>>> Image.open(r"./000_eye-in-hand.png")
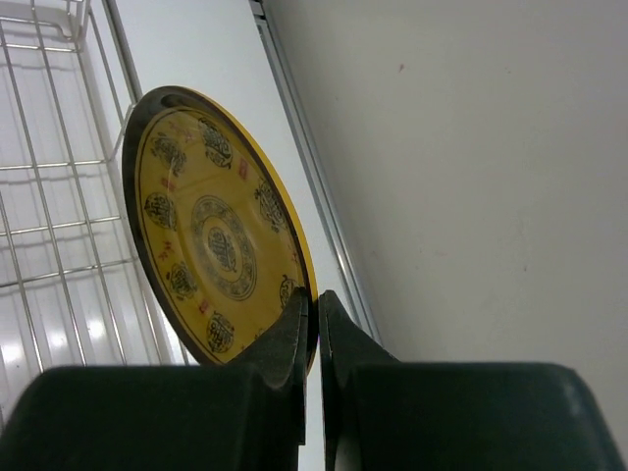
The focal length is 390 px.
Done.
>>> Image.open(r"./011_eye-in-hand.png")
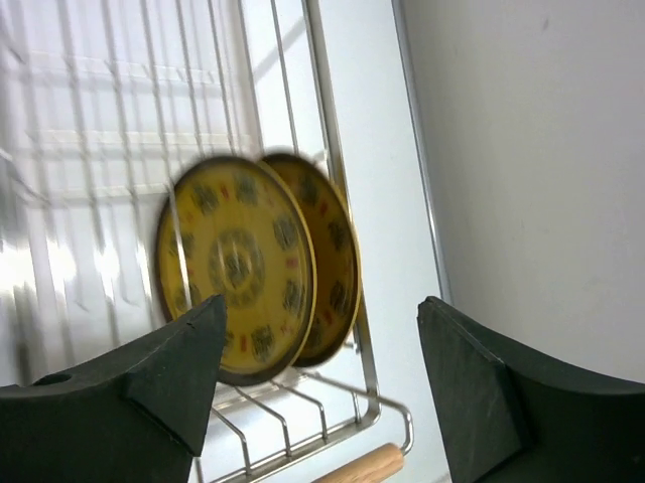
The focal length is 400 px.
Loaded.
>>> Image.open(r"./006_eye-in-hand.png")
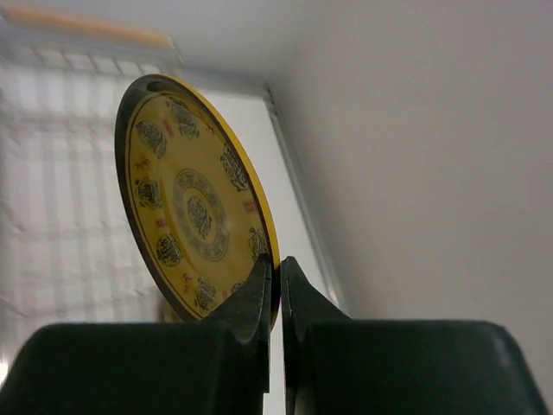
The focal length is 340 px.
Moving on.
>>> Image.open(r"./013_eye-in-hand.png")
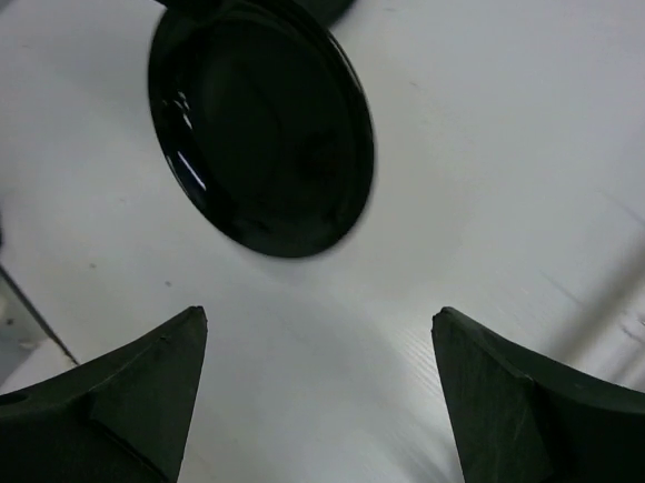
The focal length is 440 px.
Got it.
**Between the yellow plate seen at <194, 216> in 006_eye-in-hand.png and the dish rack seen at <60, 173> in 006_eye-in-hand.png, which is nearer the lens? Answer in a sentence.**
The nearer one is the yellow plate.

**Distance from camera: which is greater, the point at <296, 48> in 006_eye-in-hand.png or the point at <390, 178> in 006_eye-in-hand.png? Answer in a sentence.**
The point at <296, 48> in 006_eye-in-hand.png lies farther out.

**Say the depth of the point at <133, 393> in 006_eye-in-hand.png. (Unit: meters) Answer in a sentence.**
It's about 0.030 m away.

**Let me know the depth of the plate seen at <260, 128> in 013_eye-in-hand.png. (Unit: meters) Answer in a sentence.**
The plate seen at <260, 128> in 013_eye-in-hand.png sits about 0.251 m away.

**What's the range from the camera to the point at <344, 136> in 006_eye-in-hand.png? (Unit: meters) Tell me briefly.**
Somewhere near 0.577 m.

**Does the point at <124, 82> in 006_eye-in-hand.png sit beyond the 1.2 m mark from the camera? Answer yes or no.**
No.

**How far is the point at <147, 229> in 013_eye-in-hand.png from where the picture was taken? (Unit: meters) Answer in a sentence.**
It's 0.428 m away.

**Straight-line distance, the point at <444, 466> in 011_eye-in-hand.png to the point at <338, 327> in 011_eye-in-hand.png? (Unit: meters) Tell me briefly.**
About 0.330 m, straight-line.

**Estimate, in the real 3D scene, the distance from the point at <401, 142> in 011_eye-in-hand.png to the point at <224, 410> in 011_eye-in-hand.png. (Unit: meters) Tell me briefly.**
Roughly 0.355 m.

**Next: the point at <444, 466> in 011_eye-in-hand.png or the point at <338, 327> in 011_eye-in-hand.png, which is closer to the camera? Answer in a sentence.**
The point at <338, 327> in 011_eye-in-hand.png is closer to the camera.

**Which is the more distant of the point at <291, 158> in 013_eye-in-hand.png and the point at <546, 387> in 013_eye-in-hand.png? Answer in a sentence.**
The point at <291, 158> in 013_eye-in-hand.png, it's more distant.

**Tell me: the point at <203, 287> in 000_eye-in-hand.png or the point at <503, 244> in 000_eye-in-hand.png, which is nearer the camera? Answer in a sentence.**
The closer one is the point at <203, 287> in 000_eye-in-hand.png.

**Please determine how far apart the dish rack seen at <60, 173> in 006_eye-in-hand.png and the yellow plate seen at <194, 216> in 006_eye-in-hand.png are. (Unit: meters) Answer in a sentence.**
My estimate is 0.316 m.

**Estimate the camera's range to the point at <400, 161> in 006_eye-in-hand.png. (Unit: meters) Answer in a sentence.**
That's 0.493 m.

